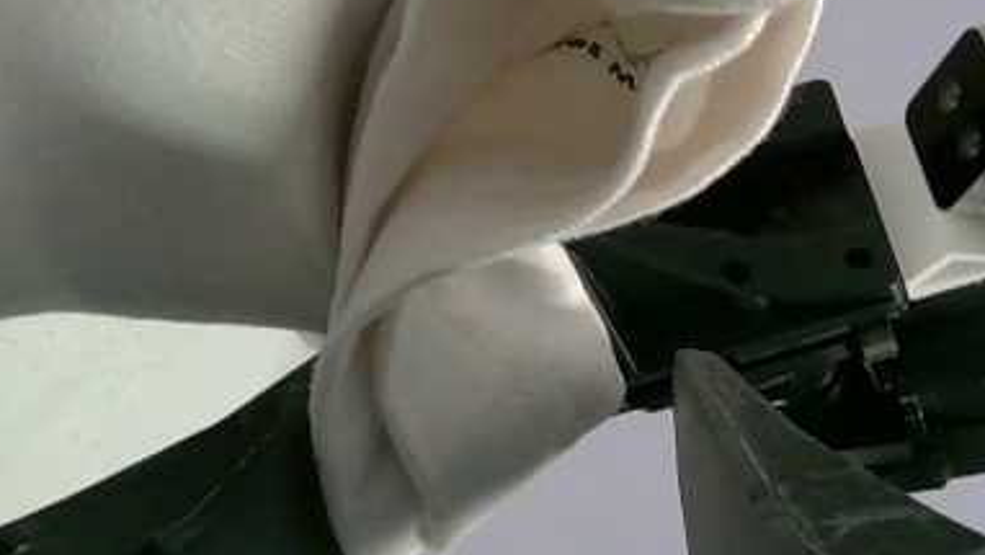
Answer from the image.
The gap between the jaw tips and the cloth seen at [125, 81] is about 8 cm.
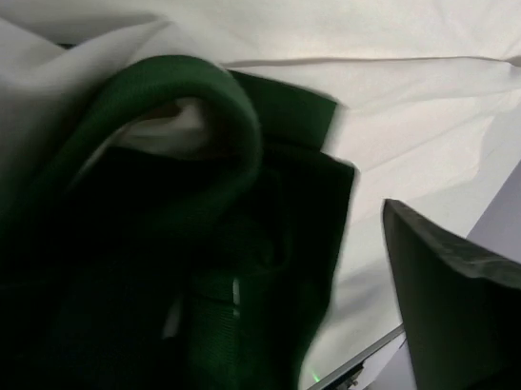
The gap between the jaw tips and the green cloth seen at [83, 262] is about 8 cm.
